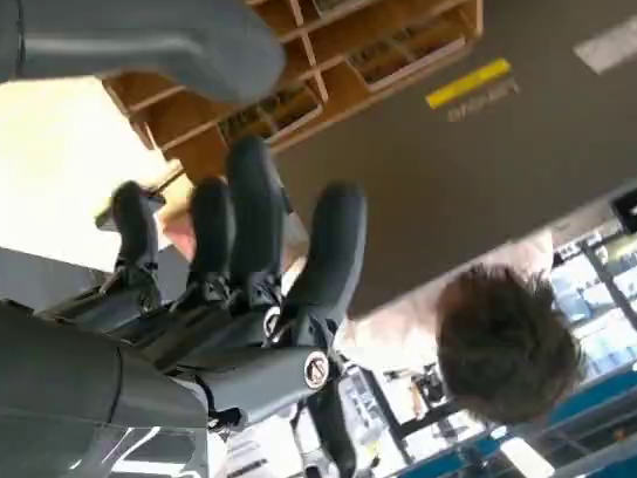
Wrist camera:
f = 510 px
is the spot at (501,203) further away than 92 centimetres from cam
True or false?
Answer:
False.
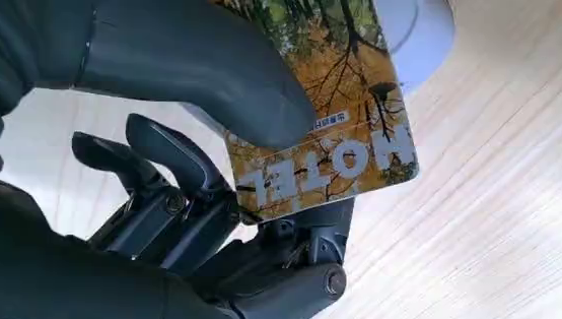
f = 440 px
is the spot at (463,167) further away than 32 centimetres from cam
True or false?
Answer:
False.
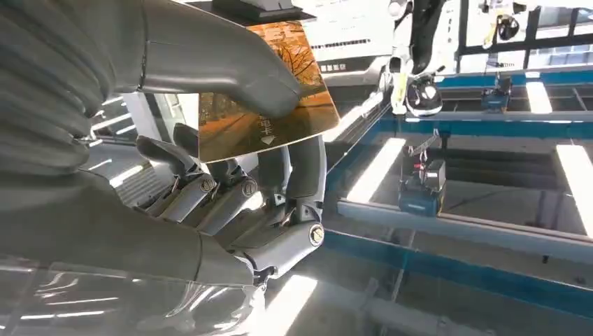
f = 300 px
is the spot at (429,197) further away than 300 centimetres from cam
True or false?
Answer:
False.
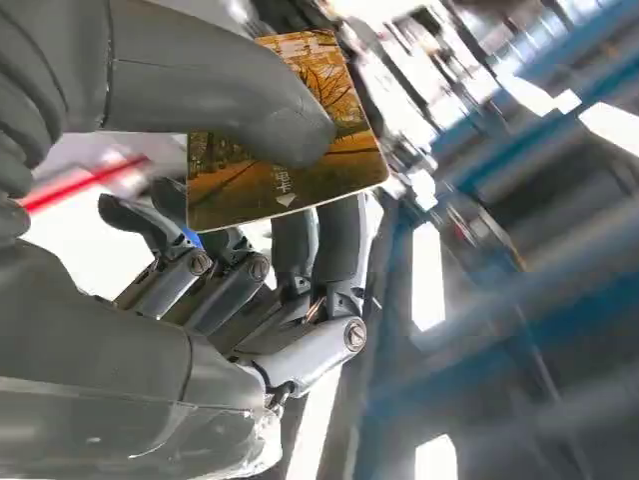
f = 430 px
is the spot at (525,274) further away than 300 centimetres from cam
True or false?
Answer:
False.
